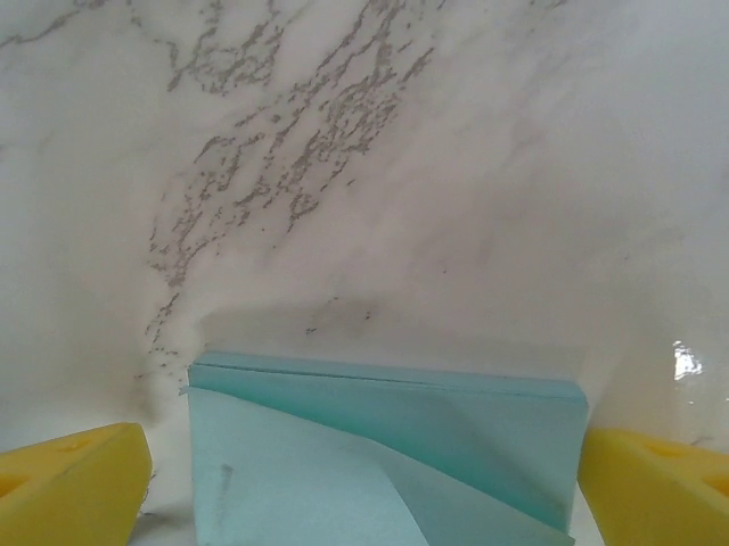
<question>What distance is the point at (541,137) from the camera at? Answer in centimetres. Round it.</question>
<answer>8</answer>
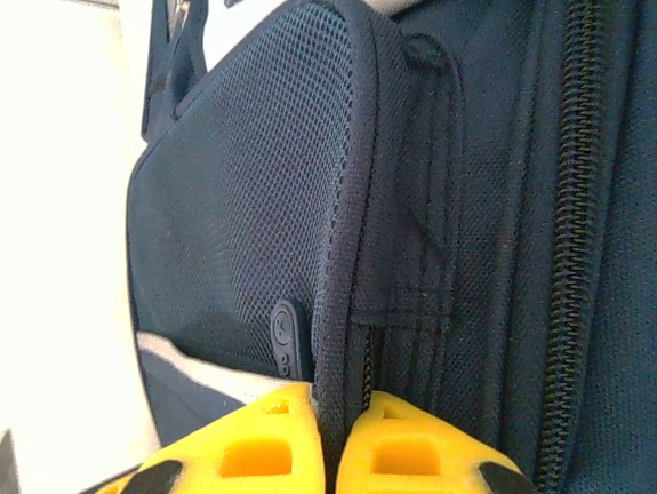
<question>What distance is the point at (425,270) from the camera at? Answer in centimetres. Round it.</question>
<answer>10</answer>
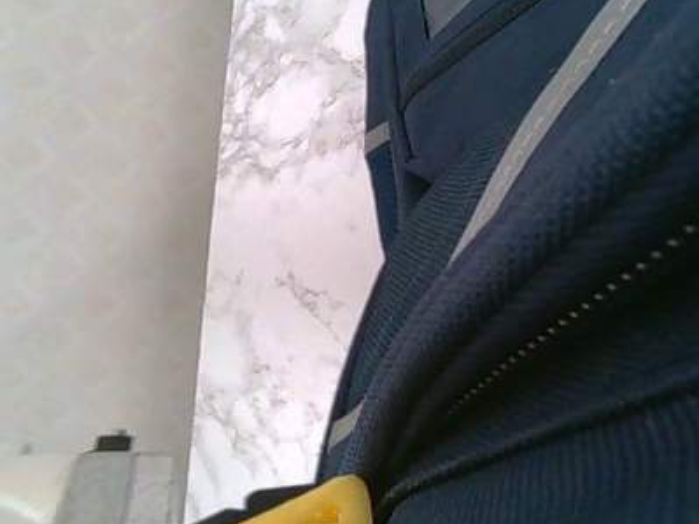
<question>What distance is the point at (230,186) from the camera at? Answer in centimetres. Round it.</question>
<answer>62</answer>
